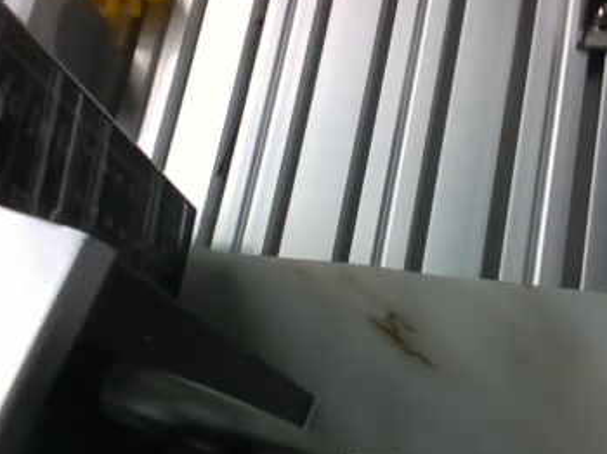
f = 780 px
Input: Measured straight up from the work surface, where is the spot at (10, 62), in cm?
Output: 19.8
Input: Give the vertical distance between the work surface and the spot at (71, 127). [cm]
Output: 15.6
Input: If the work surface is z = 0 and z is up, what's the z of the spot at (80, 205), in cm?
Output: 13.7
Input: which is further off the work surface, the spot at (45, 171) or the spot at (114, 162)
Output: spot at (45, 171)
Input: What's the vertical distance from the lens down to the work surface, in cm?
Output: 39.5
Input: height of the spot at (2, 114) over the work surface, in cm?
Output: 19.4
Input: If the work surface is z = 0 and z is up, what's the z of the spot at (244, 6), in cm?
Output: 0.0
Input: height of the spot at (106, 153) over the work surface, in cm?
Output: 12.8
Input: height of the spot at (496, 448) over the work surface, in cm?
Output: 0.0
